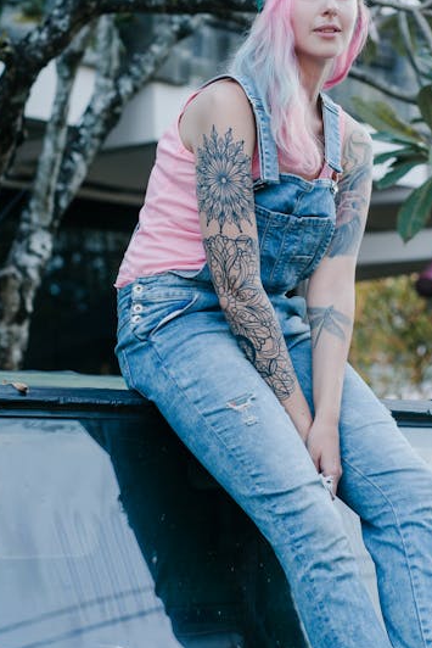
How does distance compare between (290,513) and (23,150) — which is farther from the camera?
(23,150)

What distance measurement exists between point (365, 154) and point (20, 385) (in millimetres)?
956

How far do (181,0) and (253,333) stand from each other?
2742 millimetres

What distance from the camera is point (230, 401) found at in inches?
106

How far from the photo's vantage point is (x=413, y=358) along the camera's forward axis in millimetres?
18330

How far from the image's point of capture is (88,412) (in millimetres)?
2774

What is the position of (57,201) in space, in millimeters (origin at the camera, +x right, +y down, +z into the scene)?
(-632, -491, 5789)

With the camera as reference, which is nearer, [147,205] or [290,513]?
[290,513]

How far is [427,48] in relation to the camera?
6086mm

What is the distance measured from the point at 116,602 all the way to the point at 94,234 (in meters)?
7.21

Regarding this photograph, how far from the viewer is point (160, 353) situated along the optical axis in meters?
2.83

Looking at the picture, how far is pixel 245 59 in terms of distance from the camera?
2.94 meters

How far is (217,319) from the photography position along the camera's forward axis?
2.88m

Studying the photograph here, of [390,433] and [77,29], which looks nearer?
[390,433]

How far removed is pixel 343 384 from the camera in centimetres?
294

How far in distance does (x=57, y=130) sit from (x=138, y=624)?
146 inches

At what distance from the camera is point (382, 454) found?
2.77m

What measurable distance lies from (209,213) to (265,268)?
230 mm

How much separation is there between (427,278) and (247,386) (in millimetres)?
6915

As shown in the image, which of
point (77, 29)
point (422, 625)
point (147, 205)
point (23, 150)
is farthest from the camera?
point (23, 150)

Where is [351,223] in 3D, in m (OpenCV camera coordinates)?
(0.29, -0.22, 3.11)

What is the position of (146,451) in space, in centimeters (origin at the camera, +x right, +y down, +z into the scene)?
(-13, 25, 281)

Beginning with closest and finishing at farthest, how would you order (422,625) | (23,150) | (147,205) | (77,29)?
(422,625) → (147,205) → (77,29) → (23,150)
